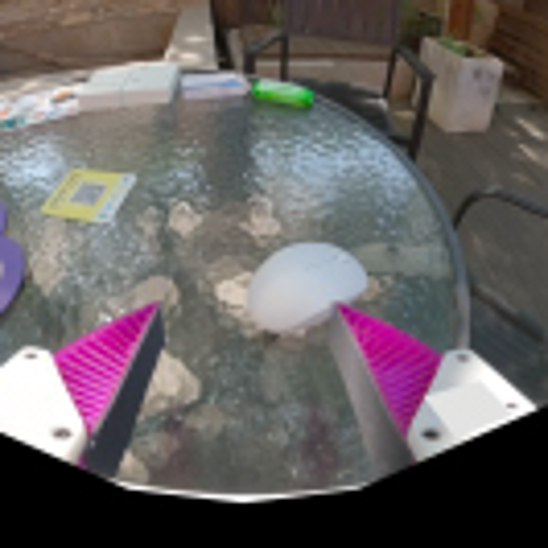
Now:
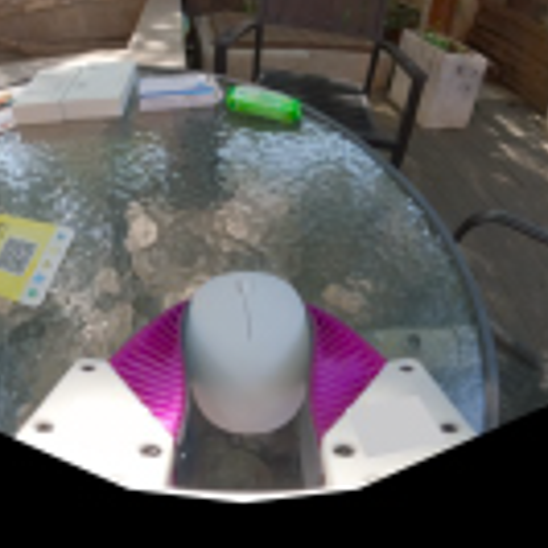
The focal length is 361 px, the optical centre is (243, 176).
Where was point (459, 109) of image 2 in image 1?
[479, 112]
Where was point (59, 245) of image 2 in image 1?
[124, 184]
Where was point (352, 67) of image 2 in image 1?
[374, 75]
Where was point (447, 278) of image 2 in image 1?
[422, 211]
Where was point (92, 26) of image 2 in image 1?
[126, 41]
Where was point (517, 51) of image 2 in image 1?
[536, 55]
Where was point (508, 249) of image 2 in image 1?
[526, 243]
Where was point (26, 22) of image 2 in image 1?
[62, 37]
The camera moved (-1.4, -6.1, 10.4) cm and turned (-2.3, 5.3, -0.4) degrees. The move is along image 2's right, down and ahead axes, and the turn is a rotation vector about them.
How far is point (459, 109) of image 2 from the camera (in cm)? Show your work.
Same point in image 1: (479, 112)
Lens distortion: too large to triangulate
Depth by eye ≈ 198.2 cm
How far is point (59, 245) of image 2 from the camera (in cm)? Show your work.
Same point in image 1: (124, 184)
Lens distortion: too large to triangulate
Depth by eye ≈ 26.0 cm
